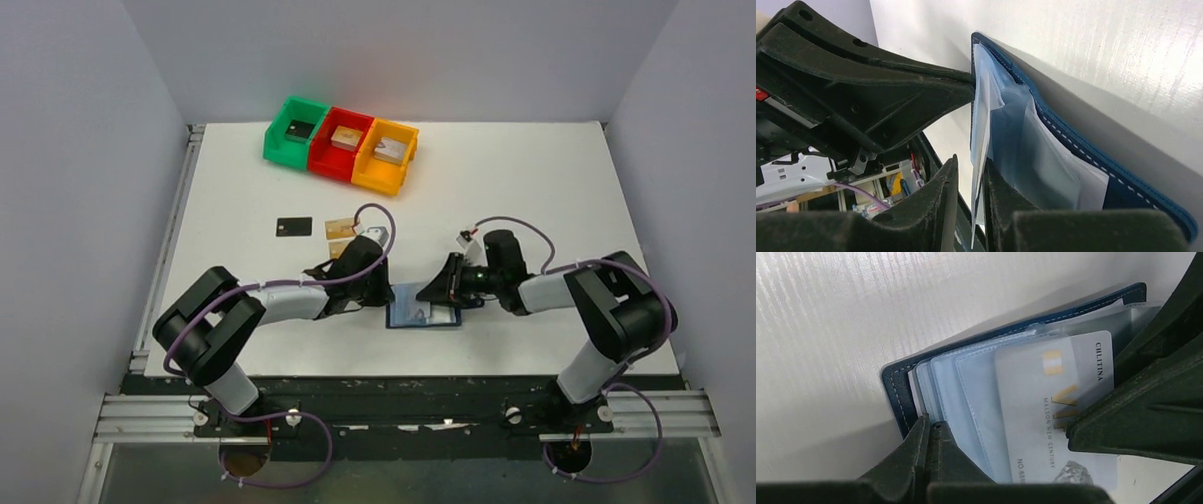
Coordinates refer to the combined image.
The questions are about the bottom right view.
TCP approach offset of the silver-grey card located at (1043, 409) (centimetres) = 0.7
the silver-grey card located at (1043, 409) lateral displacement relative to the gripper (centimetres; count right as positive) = 5.1
